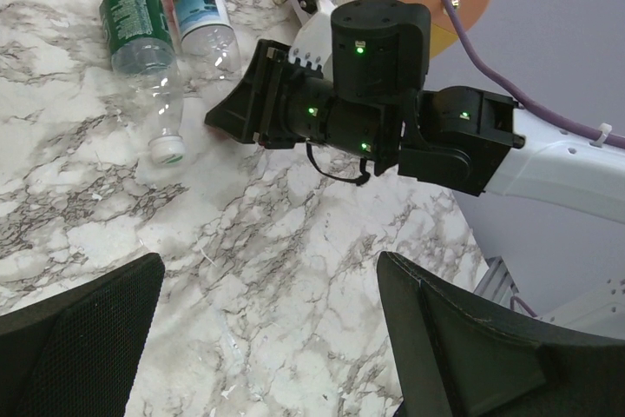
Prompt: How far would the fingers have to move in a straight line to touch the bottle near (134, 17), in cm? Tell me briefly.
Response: It's 31.7 cm.

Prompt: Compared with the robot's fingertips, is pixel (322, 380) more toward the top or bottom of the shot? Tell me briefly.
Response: Pixel (322, 380) is closer to the bottom edge than the robot's fingertips.

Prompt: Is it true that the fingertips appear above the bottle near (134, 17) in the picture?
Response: No.

